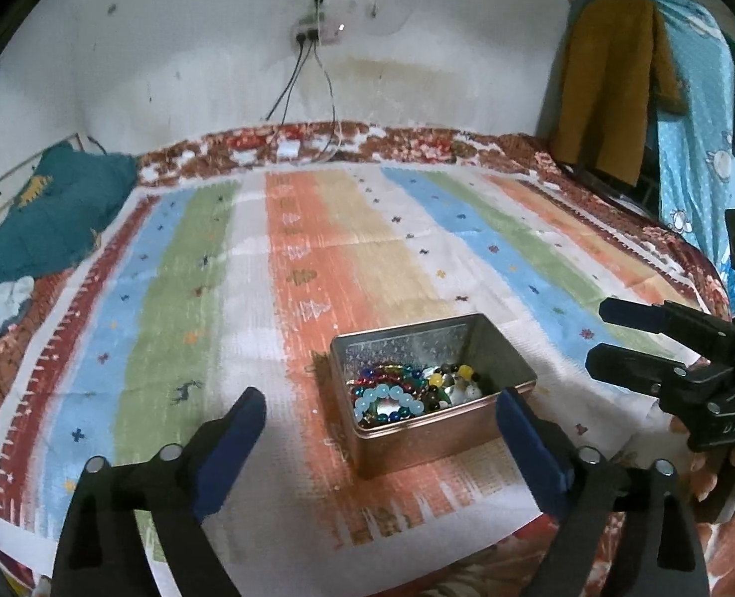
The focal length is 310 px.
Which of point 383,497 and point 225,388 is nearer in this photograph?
point 383,497

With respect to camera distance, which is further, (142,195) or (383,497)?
(142,195)

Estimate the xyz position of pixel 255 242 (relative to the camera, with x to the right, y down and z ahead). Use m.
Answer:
(-0.182, -0.092, 0.472)

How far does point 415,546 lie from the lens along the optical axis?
0.520 feet

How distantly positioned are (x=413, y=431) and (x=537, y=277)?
15.65 inches

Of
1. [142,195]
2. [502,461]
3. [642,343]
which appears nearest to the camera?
[502,461]

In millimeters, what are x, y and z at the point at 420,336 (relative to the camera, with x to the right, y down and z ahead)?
(46, 33, 263)

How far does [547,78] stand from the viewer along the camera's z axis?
1.036 meters

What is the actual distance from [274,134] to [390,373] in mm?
1019

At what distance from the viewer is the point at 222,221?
52.7 centimetres

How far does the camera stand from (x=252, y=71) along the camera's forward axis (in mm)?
818

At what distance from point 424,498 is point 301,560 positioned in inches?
3.98

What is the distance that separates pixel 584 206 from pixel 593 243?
0.378 meters

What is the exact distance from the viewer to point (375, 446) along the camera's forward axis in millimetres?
176

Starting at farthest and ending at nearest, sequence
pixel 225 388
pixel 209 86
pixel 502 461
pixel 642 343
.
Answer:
1. pixel 209 86
2. pixel 642 343
3. pixel 225 388
4. pixel 502 461

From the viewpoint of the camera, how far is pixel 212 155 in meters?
0.845

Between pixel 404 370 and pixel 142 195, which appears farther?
pixel 142 195

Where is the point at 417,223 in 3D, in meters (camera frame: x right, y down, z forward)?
(0.094, -0.143, 0.563)

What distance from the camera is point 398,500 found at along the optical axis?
18.8 centimetres

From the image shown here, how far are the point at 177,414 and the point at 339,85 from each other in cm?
115.7

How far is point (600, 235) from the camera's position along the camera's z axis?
67.0cm

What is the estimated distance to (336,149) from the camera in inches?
36.17

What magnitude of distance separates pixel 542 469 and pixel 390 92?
1273 mm
